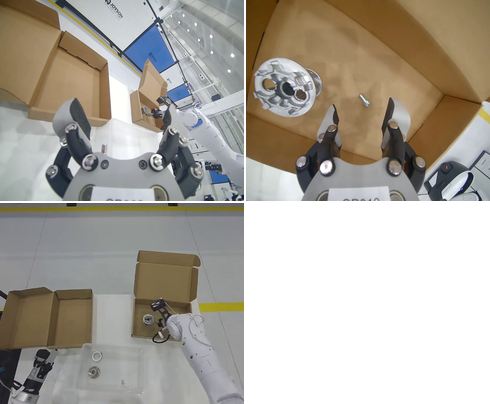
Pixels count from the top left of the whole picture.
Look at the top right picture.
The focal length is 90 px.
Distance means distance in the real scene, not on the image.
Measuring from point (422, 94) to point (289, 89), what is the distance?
0.193 meters

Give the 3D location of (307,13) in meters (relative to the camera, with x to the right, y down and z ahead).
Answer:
(-0.074, -0.114, 0.105)

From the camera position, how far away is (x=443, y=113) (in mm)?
162

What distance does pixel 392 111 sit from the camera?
88mm

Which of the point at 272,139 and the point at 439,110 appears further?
the point at 439,110

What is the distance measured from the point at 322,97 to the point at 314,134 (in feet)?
0.238

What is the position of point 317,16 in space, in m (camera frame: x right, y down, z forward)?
(-0.061, -0.111, 0.108)

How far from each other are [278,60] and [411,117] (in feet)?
0.671

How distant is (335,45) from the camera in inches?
4.82

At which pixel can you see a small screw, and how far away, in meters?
(364, 101), 0.148 meters

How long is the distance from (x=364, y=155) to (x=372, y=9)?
23.6 cm

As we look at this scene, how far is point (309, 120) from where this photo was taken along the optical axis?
0.153 m

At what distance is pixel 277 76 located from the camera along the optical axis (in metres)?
0.077

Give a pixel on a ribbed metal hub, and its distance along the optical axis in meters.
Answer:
(284,92), 0.083 meters

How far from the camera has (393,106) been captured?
92mm

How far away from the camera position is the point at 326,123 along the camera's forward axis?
0.094 m

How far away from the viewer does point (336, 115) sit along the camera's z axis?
107 mm

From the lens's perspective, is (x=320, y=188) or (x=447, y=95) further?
(x=447, y=95)

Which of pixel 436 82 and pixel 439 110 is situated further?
pixel 439 110

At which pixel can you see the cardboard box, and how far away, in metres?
[398,56], 0.137 metres
